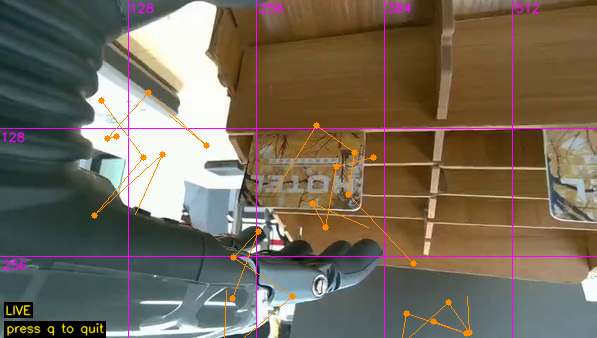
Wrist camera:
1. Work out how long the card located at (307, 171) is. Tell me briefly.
2.1 inches, roughly.
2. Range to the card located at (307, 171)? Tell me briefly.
Estimated at 5.2 inches.
